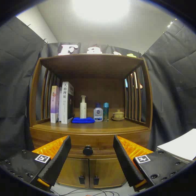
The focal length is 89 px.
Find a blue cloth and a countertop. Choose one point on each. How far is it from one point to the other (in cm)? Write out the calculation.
Blue cloth: pixel (83, 119), depth ~ 50.6 cm
Countertop: pixel (109, 127), depth ~ 41.2 cm
Gap in the image plane ~ 13.6 cm
Depth gap = 50.6 - 41.2 = 9.4 cm
Total distance = sqrt(gap in the image plane**2 + depth gap**2) = sqrt(13.6**2 + 9.4**2) = 16.5 cm
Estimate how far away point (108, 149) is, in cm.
30.4
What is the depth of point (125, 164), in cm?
6.9
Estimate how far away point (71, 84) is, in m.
0.689
